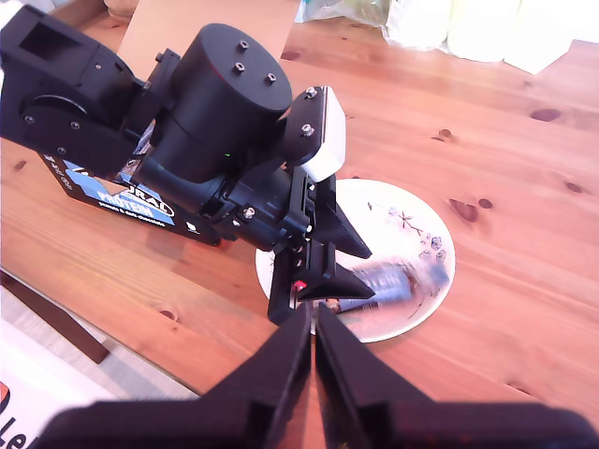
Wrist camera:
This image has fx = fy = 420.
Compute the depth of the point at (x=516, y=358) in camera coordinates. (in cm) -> 37.6
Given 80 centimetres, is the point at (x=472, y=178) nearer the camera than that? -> yep
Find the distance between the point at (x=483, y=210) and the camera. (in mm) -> 483
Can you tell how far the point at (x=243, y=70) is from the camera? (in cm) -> 22.2
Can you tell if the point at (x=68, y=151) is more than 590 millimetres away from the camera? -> nope
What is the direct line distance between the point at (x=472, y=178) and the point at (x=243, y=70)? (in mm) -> 377
